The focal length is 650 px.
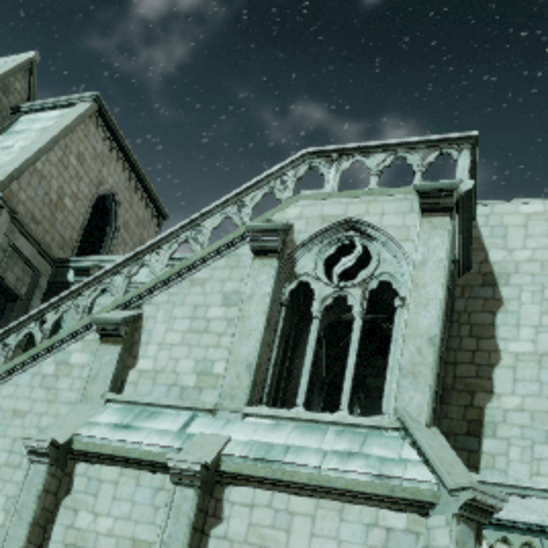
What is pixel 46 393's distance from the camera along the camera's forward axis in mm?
14305

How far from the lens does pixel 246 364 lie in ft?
42.8

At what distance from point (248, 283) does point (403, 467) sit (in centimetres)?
522

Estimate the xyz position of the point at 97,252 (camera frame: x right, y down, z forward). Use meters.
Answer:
(-7.69, -0.94, 27.82)

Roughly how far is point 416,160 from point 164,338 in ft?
21.3

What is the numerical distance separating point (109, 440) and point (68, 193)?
450 inches

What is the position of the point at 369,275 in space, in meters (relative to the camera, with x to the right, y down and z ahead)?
(1.76, 0.11, 14.02)

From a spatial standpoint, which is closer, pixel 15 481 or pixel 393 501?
pixel 393 501

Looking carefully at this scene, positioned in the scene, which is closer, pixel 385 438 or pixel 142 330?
pixel 385 438

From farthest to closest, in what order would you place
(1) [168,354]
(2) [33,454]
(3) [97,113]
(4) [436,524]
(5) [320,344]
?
(3) [97,113] > (5) [320,344] > (1) [168,354] > (2) [33,454] > (4) [436,524]

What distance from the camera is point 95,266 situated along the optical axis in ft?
62.0

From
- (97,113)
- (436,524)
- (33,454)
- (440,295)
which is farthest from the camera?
(97,113)

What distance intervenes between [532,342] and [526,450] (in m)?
2.44

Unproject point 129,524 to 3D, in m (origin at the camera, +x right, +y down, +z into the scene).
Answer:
(-2.56, 4.49, 11.02)

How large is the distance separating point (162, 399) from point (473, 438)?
6.46 meters

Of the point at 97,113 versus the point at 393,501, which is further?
the point at 97,113

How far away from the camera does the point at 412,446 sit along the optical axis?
11.2 meters

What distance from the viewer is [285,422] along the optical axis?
1221 centimetres

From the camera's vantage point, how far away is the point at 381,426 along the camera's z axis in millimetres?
11727

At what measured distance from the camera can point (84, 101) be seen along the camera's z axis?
2236 centimetres

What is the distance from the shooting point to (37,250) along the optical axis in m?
18.9

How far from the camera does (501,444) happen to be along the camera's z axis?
46.4 ft

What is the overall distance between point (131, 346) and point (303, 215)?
15.5 feet
